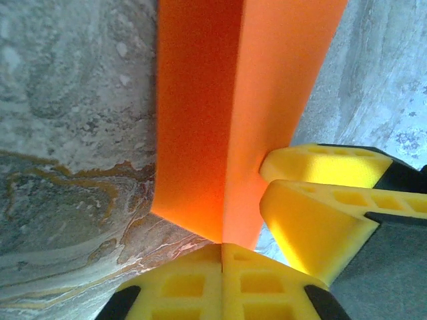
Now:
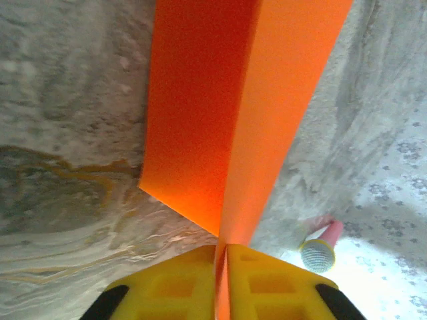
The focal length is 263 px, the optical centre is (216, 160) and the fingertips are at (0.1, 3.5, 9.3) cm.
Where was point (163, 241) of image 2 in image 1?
[174, 251]
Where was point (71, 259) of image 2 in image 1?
[76, 277]
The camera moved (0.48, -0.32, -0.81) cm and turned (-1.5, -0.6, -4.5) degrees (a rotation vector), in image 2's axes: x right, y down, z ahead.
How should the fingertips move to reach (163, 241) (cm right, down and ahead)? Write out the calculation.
Same point in image 1: (174, 251)
Lens distortion: small
Corrected for the turn = (174, 251) rotated by (1.5, 0.6, 4.5) degrees = (170, 240)
Parallax in x = 170 - 163 = 7 px, too small to triangulate
Depth ≈ 12.4 cm
Right of the camera = (x - centre x) * depth / focal length = (163 - 216) * 12.4 / 263 = -2.5 cm
Down from the camera = (y - centre y) * depth / focal length = (241 - 160) * 12.4 / 263 = 3.8 cm
From the fingertips = (right, down, depth) - fingertips = (-2.5, 3.8, 12.4) - (0.1, 3.5, 9.3) = (-2.6, 0.3, 3.1) cm
Between the fingers? no
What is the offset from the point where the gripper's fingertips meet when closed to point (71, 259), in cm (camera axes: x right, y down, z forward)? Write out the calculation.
Same point in image 1: (76, 277)
Lens distortion: small
Corrected for the turn = (76, 277) rotated by (1.5, 0.6, 4.5) degrees = (73, 257)
Parallax in x = 73 - 71 = 2 px, too small to triangulate
Depth ≈ 8.8 cm
Right of the camera = (x - centre x) * depth / focal length = (71 - 216) * 8.8 / 263 = -4.9 cm
Down from the camera = (y - centre y) * depth / focal length = (259 - 160) * 8.8 / 263 = 3.3 cm
From the fingertips = (right, down, depth) - fingertips = (-4.9, 3.3, 8.8) - (0.1, 3.5, 9.3) = (-5.0, -0.2, -0.5) cm
Between the fingers? no
